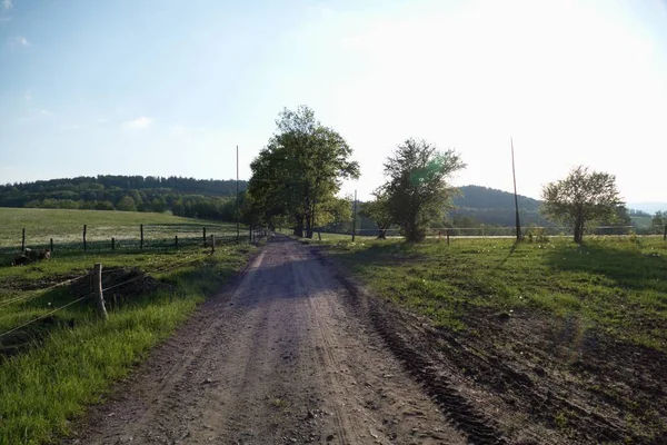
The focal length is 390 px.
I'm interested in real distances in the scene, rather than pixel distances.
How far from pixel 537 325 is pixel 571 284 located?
5.44 meters

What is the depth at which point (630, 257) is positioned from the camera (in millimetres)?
18688

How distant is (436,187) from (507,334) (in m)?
26.7

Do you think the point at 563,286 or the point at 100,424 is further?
the point at 563,286

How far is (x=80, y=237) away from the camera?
1770 inches

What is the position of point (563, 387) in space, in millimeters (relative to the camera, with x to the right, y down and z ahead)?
(3040, 2186, 5113)

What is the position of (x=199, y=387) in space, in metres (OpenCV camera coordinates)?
(-1.84, 2.27, 5.31)

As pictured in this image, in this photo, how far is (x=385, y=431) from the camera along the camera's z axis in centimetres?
412

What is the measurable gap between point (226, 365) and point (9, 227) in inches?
2691

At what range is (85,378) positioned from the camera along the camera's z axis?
5324mm

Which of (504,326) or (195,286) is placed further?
(195,286)

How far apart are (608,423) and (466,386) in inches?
61.2

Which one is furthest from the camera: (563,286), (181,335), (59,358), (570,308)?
(563,286)

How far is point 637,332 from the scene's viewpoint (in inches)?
294

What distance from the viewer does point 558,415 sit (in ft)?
14.4

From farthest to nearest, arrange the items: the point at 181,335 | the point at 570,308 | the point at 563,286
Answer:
the point at 563,286, the point at 570,308, the point at 181,335

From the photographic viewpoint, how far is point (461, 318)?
28.2 feet

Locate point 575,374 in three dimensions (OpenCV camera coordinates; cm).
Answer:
(348, 219, 556)

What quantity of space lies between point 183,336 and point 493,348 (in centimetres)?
583

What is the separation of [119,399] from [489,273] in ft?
44.2

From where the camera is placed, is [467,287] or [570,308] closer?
[570,308]

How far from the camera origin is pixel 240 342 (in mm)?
7281

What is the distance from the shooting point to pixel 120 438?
4.09 m
